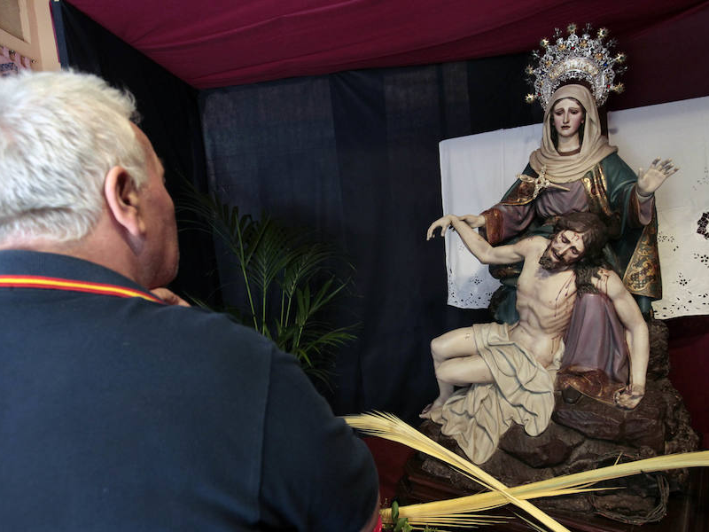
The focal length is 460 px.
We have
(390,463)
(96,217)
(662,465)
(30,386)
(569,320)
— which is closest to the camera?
(30,386)

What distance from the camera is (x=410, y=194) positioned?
3096 mm

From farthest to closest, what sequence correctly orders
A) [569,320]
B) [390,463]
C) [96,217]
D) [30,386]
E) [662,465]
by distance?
[390,463] → [569,320] → [662,465] → [96,217] → [30,386]

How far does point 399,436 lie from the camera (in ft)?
6.67

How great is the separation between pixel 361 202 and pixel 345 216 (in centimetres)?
15

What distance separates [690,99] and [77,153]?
2774mm

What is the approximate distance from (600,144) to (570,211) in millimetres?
326

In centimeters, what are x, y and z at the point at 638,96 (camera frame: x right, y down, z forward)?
(155, -93, 254)

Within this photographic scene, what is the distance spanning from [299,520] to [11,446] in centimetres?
34

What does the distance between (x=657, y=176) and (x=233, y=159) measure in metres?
2.59

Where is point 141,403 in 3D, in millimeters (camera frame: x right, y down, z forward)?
(-240, 155, 519)

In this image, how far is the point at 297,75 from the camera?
3.11 meters

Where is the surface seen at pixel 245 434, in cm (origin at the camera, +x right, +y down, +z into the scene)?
(-13, 19, 54)

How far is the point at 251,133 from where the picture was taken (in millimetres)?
3283

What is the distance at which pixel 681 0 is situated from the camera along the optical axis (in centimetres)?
221

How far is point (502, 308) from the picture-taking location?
92.6 inches

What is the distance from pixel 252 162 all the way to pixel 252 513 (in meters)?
3.01

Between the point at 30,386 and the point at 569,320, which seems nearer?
the point at 30,386

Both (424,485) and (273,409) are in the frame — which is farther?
(424,485)

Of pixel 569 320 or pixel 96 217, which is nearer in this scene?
pixel 96 217

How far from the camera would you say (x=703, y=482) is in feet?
6.49

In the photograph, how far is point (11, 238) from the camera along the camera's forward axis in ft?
1.98

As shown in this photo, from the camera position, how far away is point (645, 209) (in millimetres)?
1951
